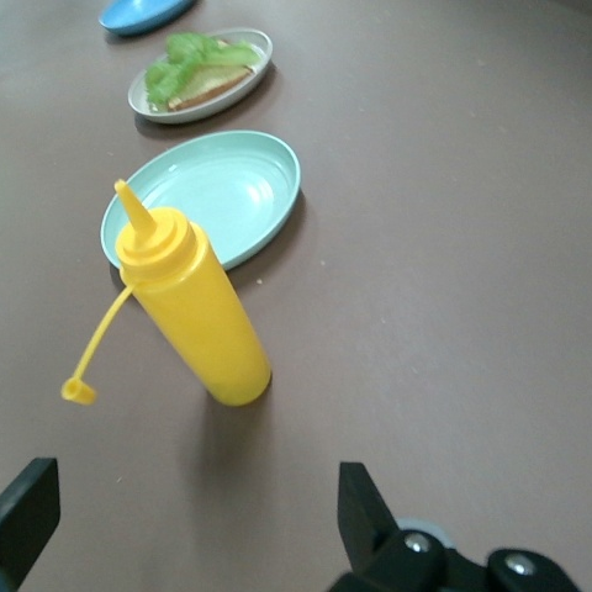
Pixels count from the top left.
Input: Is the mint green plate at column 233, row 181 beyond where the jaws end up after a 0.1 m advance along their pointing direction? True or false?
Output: True.
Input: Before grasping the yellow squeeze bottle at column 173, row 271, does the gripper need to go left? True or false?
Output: True.
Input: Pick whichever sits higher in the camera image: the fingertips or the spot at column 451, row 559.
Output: The fingertips.
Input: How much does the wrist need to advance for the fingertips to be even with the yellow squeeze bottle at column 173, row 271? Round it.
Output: 3 in.
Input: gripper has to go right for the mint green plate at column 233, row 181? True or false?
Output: True.
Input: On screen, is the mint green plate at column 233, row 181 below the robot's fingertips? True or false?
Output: False.
